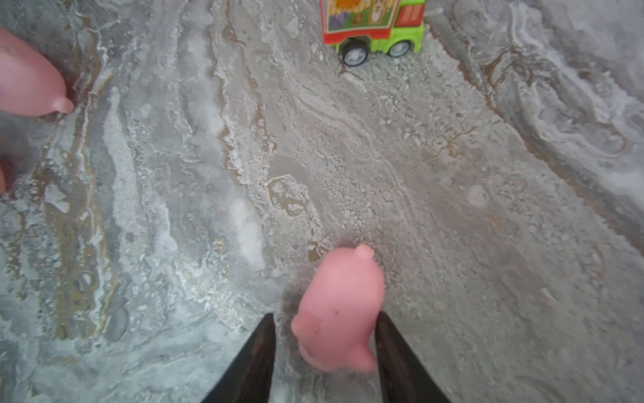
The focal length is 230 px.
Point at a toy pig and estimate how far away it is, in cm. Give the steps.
Position in the image: (334, 321)
Edge pixels: (300, 303), (379, 311)
Apparent size = √((379 - 300)² + (311 - 303)²) = 79 px
True size ≈ 3.1 cm
Distance = focal length · true size / apparent size = 230 · 3.1 / 79 = 9.0 cm
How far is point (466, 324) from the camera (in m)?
0.106
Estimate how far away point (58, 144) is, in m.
0.115
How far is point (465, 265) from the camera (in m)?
0.109
